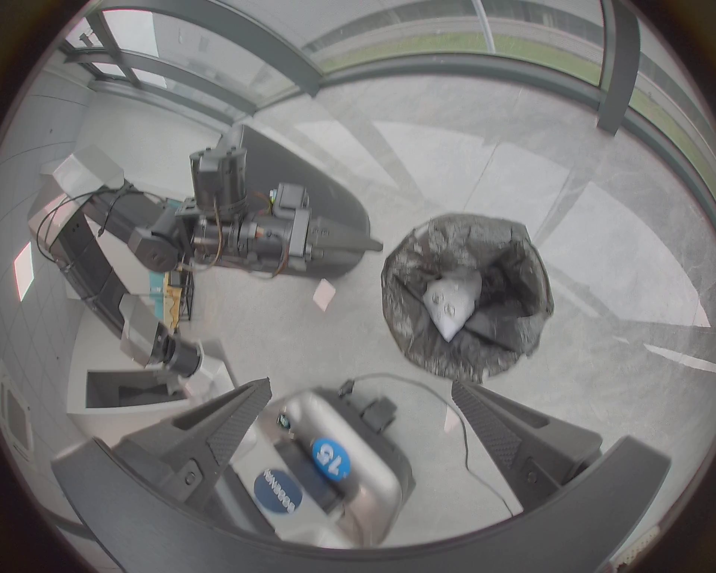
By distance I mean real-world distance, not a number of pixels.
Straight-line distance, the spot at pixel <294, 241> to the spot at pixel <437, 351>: 9.6 inches.
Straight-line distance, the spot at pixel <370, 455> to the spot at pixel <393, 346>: 11.6 inches.
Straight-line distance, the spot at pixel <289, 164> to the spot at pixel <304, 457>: 24.7 inches.
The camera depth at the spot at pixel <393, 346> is 21.4 inches.
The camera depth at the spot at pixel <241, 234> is 7.0 inches.
